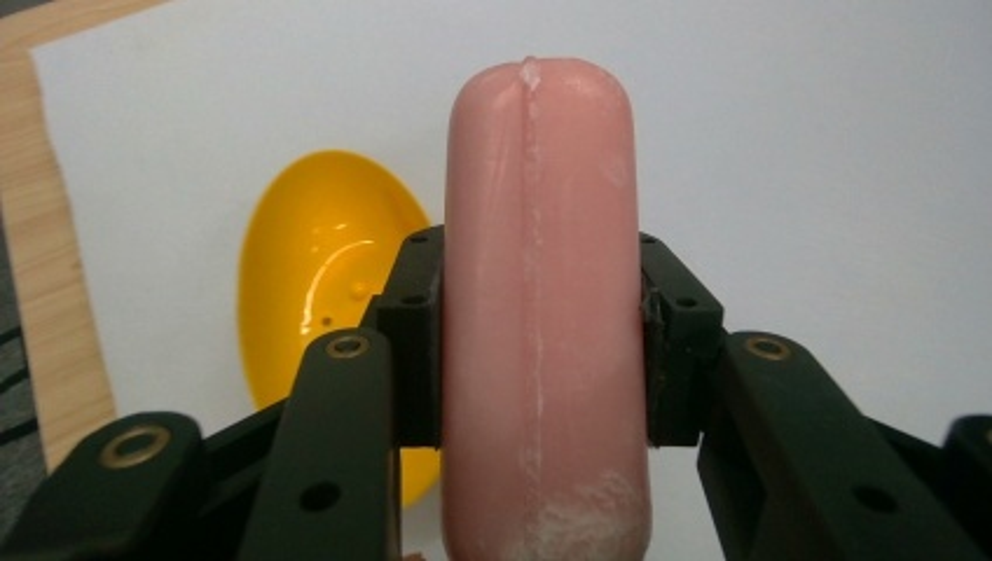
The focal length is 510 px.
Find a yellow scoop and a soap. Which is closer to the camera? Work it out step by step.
Yellow scoop: at (340, 213), depth ≈ 19.9 cm
Soap: at (546, 496), depth ≈ 7.4 cm
Depths: 7.4 < 19.9
Closer: soap
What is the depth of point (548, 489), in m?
0.07
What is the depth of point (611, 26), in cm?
28.9
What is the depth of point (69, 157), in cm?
25.4
